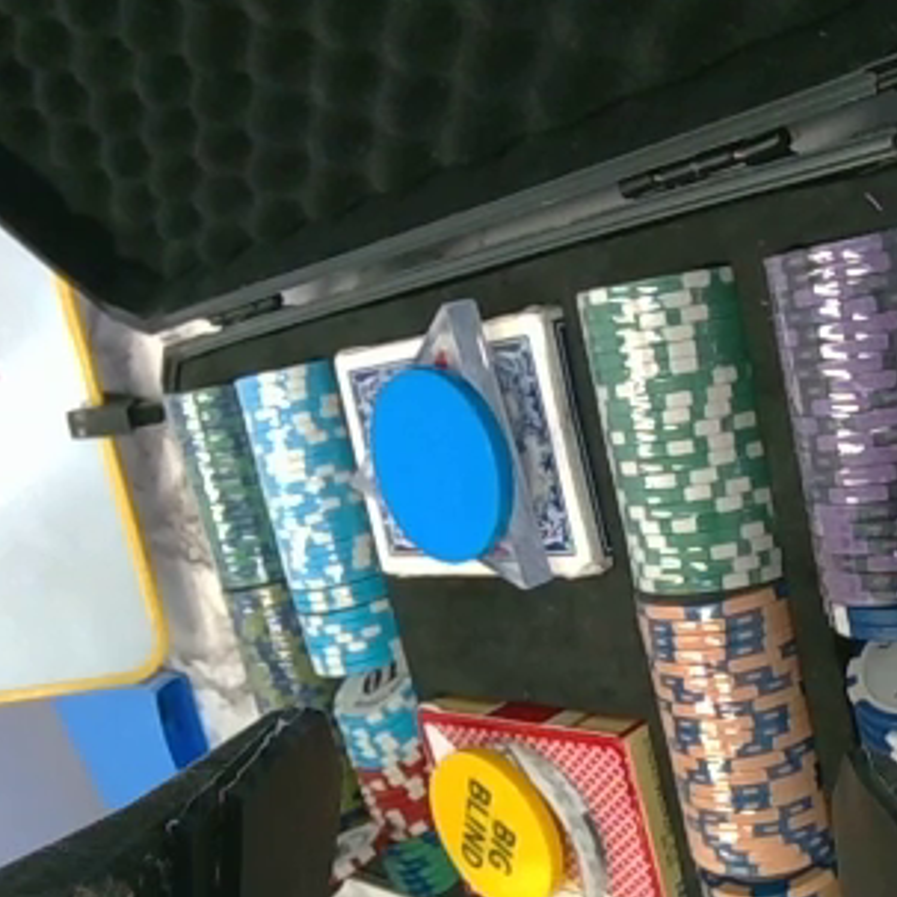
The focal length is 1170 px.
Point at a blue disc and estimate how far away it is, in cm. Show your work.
Location: (439, 448)
Endpoints: (441, 371), (441, 560)
Size in pixels = 560 - 371 = 189 px
Real size ≈ 4.9 cm
Distance from the camera = focal length * real size / size in pixels = 1170 * 4.9 / 189 = 30.3 cm
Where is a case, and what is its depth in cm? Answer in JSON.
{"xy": [279, 131], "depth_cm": 31.2}
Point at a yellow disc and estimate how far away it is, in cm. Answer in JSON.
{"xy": [498, 827], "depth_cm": 32.2}
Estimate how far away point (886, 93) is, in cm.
21.3
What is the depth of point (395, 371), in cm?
31.5
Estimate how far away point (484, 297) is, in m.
0.29
